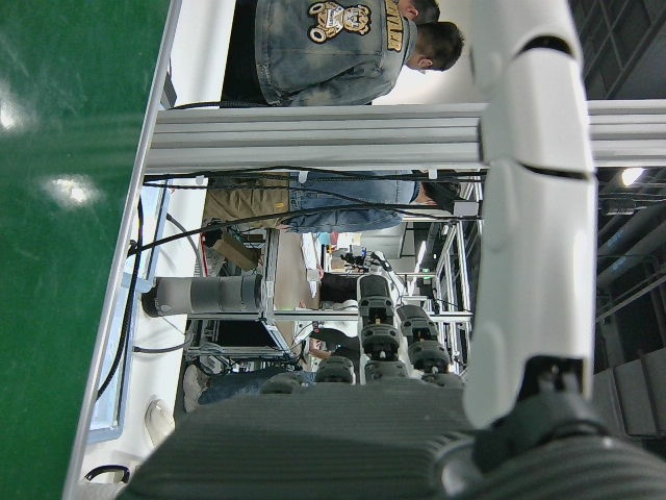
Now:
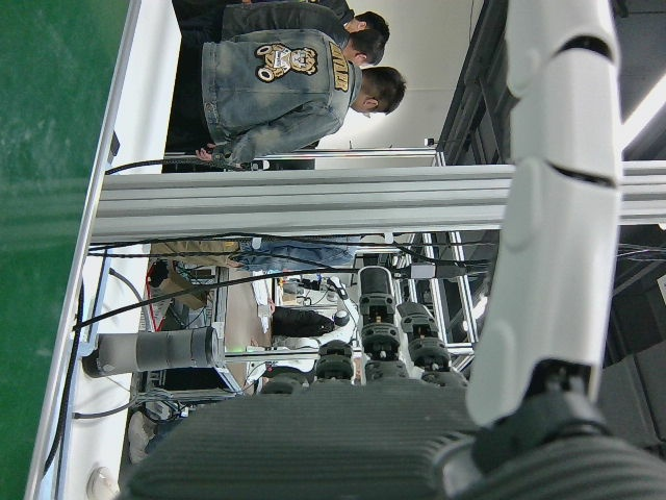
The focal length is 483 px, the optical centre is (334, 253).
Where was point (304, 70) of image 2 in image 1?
[357, 30]
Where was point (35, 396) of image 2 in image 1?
[100, 277]
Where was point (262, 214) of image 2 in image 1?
[308, 147]
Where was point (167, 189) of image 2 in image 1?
[218, 123]
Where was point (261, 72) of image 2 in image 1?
[313, 32]
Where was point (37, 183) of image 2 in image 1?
[102, 86]
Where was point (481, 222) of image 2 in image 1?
hidden
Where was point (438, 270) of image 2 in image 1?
[481, 208]
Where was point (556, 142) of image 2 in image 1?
moved
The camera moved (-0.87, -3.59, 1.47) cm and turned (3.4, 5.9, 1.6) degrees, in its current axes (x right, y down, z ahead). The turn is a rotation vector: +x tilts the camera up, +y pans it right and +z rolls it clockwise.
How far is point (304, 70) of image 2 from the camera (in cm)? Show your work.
Match in image 1: (357, 30)
Lens distortion: small
Corrected for the turn = (357, 30) rotated by (-3.4, -5.9, -1.6) degrees = (302, 64)
Shift in y = 64 - 70 = -6 px, too small to triangulate
Depth by eye ≈ 184.5 cm
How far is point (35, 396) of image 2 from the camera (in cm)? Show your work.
Match in image 1: (100, 277)
Lens distortion: small
Corrected for the turn = (100, 277) rotated by (-3.4, -5.9, -1.6) degrees = (35, 316)
Shift in y = 316 - 396 = -80 px
Pixels from centre = 316 - 253 = 63 px
Depth = (focal length * move down - pixels from centre * move ahead) / shift = (483 * (-3.59) - 63 * 1.47) / (-80) = (-1733.97 - 92.61) / (-80) = -1826.58 / (-80) = 22.8 cm
